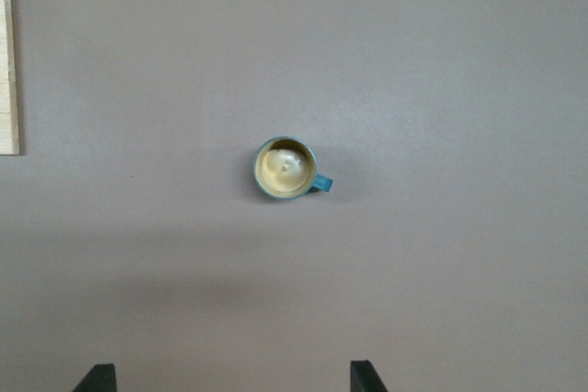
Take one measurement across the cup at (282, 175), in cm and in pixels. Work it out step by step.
Real size ≈ 8.7 cm
Edges: (262, 189), (313, 155)
Apparent size = sqrt((313 - 262)^2 + (189 - 155)^2) = 61 px
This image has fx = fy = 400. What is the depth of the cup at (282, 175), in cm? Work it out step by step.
Distance from the camera = focal length * real size / apparent size = 400 * 8.7 / 61 = 57.0 cm
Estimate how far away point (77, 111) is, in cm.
61.4
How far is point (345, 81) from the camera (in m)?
0.577
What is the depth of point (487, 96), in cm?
56.5
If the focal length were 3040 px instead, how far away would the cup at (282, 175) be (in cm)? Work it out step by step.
Distance from the camera = focal length * real size / apparent size = 3040 * 8.7 / 61 = 433.6 cm
